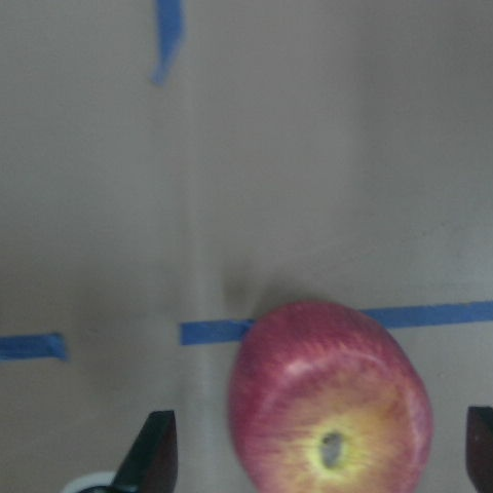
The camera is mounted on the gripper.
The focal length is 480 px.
[INFO] shift to point the jaws at the red apple at pixel (330, 408): 0.4cm right / 0.5cm up.
